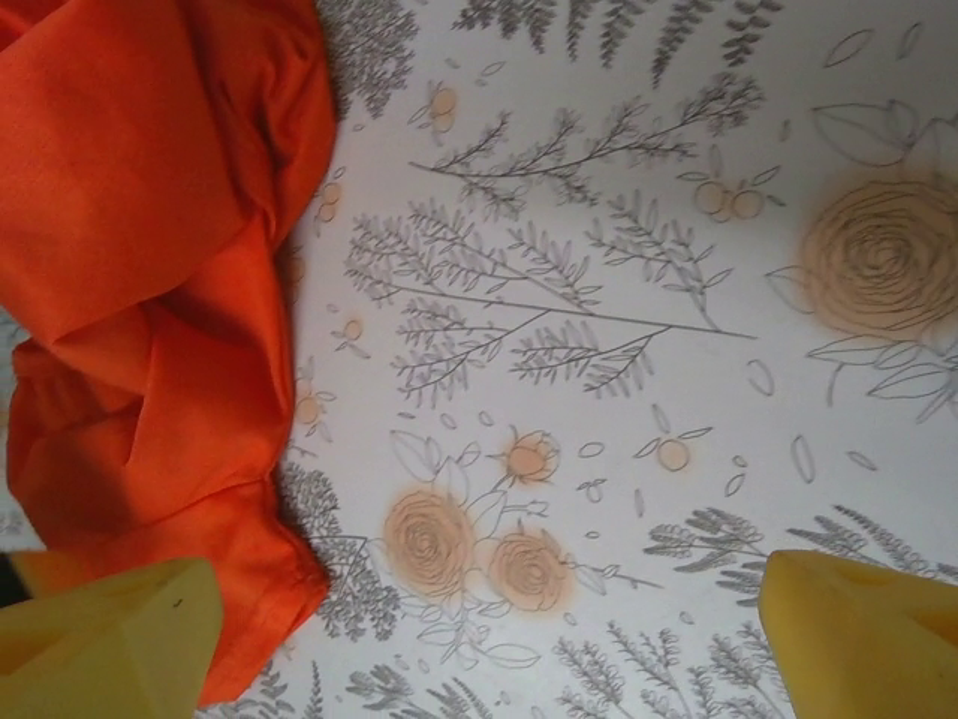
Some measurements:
To bring the jaws onto the orange cloth at pixel x=168, y=128 vertically in the wrist view, the gripper should travel 6.0 centimeters up.
To reach the orange cloth at pixel x=168, y=128, the hand has to go left.
Along where the gripper points, the separation between its tips and the orange cloth at pixel x=168, y=128 is 13.3 centimeters.
